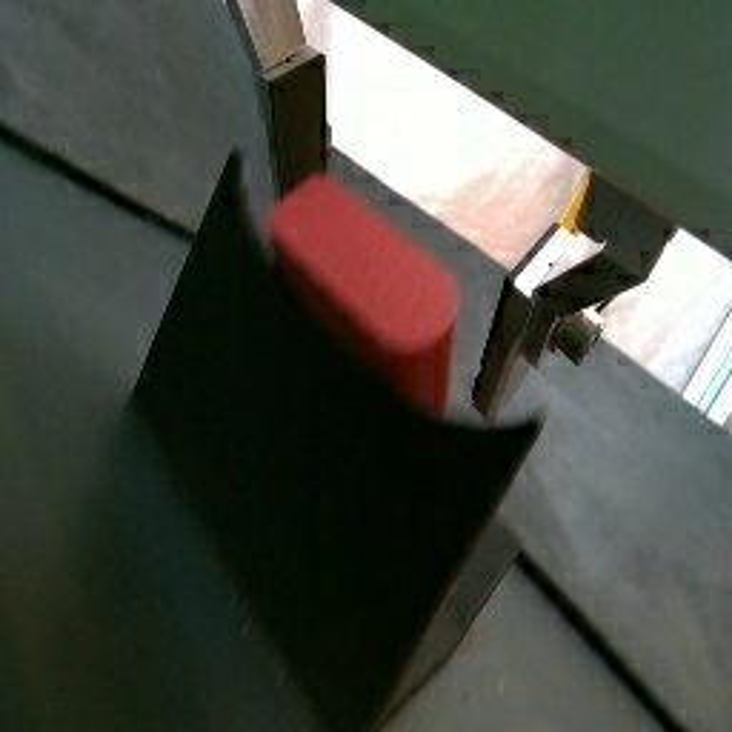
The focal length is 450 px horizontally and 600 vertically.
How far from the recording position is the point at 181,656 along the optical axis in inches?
3.82

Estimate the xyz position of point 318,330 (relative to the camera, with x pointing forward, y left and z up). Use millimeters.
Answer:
(124, 11, 8)

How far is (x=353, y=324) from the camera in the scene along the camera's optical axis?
0.377 feet

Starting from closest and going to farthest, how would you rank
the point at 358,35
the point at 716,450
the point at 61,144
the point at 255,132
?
the point at 61,144 → the point at 716,450 → the point at 255,132 → the point at 358,35

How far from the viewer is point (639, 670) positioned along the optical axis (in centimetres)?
26.2

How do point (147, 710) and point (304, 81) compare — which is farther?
point (304, 81)

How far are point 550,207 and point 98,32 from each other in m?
0.470

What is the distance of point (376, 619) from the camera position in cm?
10.6

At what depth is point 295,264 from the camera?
126 mm

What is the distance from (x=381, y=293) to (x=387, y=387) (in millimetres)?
19

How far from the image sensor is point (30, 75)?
28.6cm

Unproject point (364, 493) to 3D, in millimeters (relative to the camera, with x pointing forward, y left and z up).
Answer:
(111, -2, -23)

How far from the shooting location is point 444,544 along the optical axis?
0.100m

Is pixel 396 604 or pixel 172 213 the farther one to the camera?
pixel 172 213

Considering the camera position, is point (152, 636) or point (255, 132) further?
point (255, 132)

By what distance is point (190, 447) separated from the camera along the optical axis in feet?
0.477

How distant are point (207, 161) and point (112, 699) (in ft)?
1.267

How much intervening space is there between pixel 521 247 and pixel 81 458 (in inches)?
20.32

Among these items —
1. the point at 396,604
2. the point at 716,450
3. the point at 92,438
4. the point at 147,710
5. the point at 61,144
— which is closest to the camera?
the point at 147,710

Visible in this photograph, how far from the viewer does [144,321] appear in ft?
0.702

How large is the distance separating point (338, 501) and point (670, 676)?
0.857 feet

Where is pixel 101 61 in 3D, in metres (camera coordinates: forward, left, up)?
(0.328, 0.189, 0.171)

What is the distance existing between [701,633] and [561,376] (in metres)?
0.166
